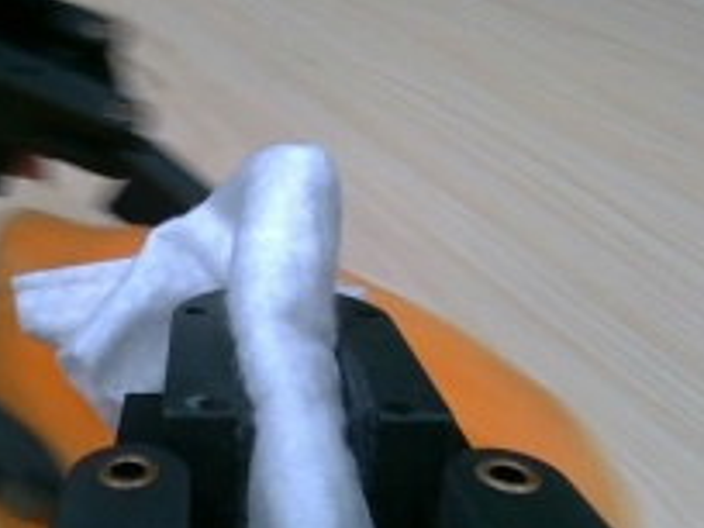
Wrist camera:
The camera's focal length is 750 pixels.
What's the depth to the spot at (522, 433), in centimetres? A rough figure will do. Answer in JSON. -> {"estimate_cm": 26}
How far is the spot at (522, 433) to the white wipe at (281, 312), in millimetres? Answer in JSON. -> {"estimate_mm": 192}
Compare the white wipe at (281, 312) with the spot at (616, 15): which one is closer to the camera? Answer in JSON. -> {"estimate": "white wipe at (281, 312)"}
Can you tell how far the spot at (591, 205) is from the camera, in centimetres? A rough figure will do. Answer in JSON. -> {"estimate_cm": 36}
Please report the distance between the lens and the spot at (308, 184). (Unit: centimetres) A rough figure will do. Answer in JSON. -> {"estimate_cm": 10}
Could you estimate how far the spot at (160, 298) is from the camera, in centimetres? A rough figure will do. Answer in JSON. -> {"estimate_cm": 11}
